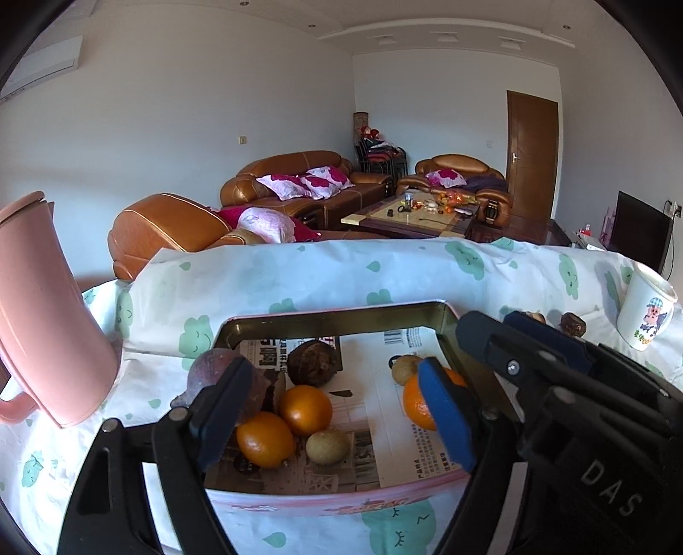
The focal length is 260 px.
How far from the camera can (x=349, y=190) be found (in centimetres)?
281.4

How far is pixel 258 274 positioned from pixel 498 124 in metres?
4.497

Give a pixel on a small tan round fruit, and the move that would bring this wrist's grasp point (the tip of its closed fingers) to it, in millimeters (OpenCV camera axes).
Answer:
[328, 446], offset (-3, 57, 5)

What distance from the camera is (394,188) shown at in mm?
3472

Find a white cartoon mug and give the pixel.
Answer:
(647,314)

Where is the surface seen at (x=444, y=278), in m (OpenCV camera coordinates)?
(0.116, -0.015, 0.257)

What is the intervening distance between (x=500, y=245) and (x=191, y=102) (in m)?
2.699

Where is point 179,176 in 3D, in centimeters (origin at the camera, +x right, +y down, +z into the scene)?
(-140.4, -105.4, 190.1)

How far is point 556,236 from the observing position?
2759 mm

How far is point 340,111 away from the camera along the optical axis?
347.6 centimetres

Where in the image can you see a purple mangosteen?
(214, 374)

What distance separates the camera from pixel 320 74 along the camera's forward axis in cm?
288.1

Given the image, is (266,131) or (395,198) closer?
(395,198)

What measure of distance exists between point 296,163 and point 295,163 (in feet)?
0.099

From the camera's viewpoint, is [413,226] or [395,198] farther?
[395,198]

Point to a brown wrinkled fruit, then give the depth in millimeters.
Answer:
[312,363], 200 millimeters

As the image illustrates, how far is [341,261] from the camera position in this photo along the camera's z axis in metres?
0.265

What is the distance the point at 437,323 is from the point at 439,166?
12.858 ft

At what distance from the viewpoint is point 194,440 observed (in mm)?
65

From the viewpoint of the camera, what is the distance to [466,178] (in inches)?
120.41
